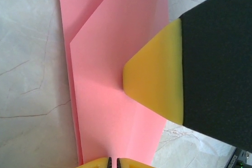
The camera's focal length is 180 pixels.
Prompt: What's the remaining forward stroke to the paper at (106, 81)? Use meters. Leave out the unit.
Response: 0.025

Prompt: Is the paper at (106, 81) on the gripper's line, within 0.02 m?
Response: no

